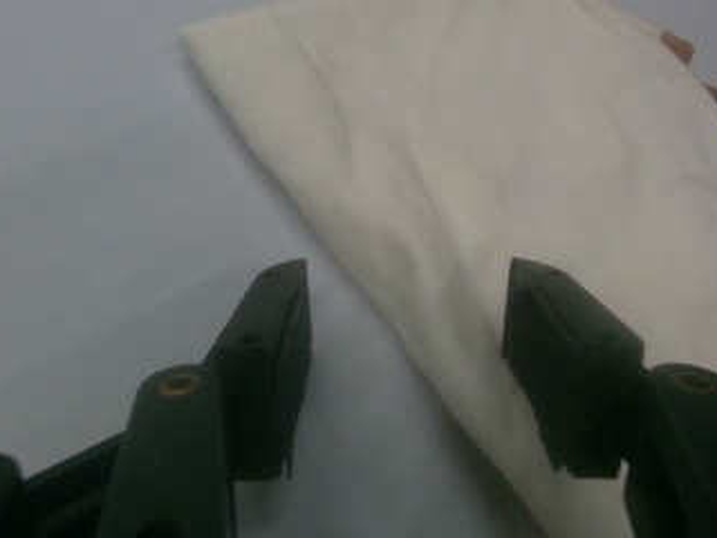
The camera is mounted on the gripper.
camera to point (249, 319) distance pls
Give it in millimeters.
The camera is 76 mm from point (249, 319).
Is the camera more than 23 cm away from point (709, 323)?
no
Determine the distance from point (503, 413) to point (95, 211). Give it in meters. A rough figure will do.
It comes to 0.10 m.
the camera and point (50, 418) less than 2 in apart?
no
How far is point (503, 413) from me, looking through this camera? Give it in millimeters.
90 mm from the camera.
